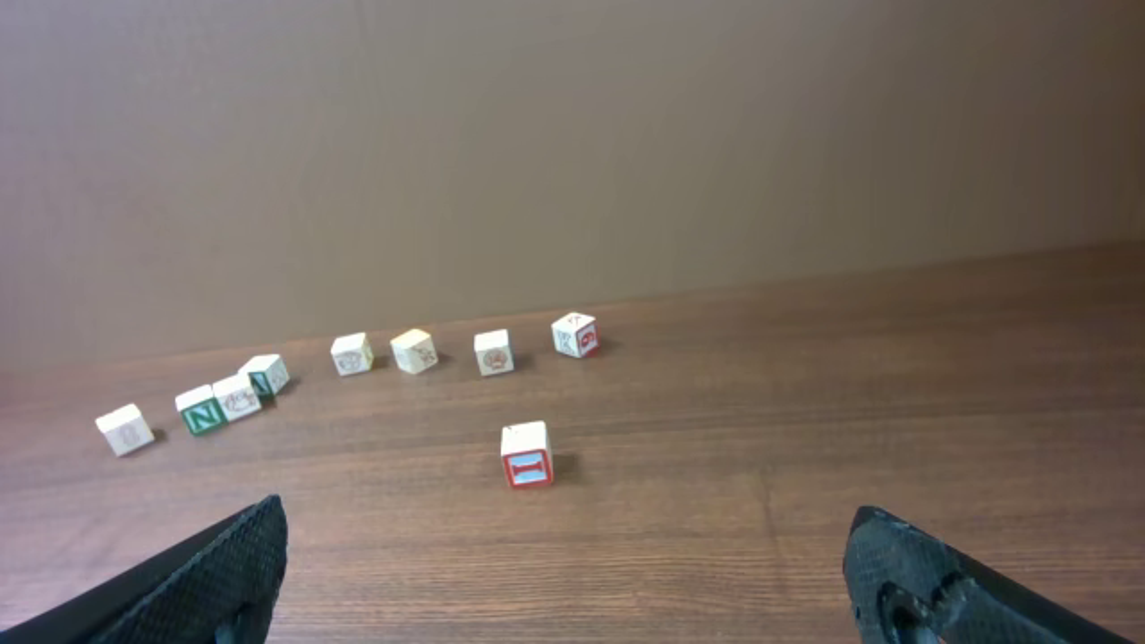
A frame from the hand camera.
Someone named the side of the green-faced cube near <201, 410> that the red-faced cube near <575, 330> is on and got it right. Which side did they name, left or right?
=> Right.
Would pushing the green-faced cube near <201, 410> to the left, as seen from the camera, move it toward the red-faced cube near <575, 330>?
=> No.
